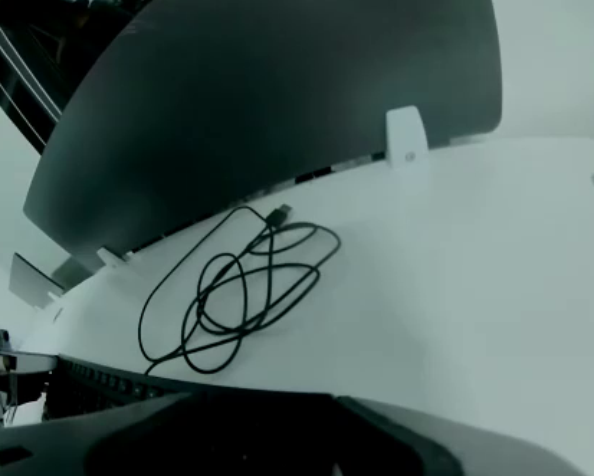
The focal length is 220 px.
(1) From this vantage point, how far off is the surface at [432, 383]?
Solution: Approximately 8.7 cm.
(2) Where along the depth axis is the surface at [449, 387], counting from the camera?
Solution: Approximately 8.2 cm.
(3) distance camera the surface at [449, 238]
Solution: Approximately 14.7 cm.
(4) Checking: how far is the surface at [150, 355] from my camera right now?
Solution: Approximately 16.3 cm.
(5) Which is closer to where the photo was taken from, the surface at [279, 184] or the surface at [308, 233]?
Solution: The surface at [308, 233].
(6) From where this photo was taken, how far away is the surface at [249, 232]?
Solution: Approximately 24.5 cm.
